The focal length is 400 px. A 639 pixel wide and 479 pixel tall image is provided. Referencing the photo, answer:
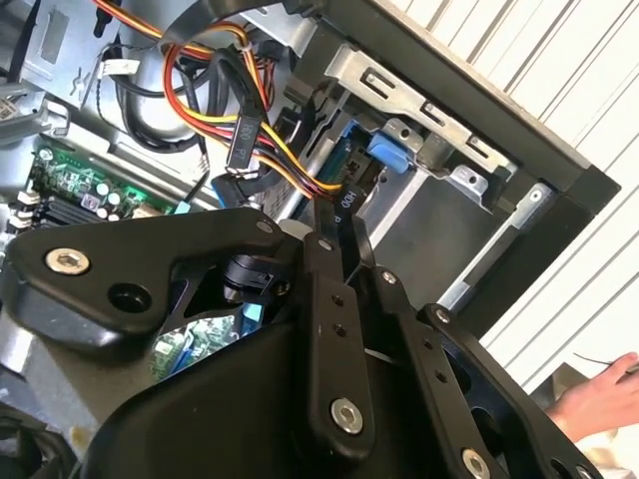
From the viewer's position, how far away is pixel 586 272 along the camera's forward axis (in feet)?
1.27

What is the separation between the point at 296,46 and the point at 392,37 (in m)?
0.03

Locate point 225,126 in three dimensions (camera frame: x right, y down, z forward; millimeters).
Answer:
(-36, -43, 151)

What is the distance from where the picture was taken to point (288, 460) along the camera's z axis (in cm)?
6.1

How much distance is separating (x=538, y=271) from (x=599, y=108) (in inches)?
9.22

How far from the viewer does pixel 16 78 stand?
0.22m

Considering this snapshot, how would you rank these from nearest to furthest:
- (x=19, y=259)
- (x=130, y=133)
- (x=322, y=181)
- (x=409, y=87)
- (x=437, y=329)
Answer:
(x=19, y=259) < (x=437, y=329) < (x=409, y=87) < (x=322, y=181) < (x=130, y=133)

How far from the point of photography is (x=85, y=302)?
0.206 feet

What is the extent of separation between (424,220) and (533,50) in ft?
0.54

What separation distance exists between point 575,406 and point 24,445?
69.2cm

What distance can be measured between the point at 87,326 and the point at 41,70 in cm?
22.5

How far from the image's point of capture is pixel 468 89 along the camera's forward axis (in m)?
0.13

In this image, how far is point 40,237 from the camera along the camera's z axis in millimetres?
70

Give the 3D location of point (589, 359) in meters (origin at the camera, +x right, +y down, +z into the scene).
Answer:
(0.408, 0.182, 0.588)

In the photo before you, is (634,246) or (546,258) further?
(634,246)

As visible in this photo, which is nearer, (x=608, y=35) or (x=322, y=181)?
(x=322, y=181)

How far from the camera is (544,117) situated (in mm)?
316

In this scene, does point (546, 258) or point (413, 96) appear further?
point (546, 258)

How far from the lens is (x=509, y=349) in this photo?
42.7cm

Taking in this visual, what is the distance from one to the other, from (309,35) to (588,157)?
31.3cm

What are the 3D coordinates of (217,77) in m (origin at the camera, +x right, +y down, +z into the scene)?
(-0.058, -0.093, 0.225)

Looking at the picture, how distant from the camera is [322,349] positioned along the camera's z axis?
7.4 centimetres

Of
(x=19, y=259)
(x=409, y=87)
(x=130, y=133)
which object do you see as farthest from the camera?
(x=130, y=133)
